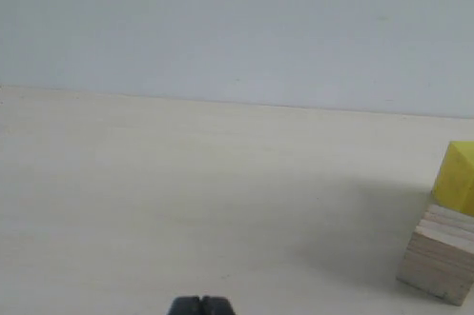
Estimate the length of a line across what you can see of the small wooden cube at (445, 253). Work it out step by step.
Physical span: about 6.6 cm
Edges: (429, 292), (462, 214)
Apparent span = sqrt((462 - 429)^2 + (292 - 214)^2) = 85 px
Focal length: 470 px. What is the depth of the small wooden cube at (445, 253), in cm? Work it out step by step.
Distance from the camera = focal length * physical span / apparent span = 470 * 6.6 / 85 = 36.5 cm
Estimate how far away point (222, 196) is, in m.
0.475
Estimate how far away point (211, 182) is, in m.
0.496
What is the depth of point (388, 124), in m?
0.623
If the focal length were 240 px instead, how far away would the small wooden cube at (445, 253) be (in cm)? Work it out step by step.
Distance from the camera = focal length * physical span / apparent span = 240 * 6.6 / 85 = 18.6 cm
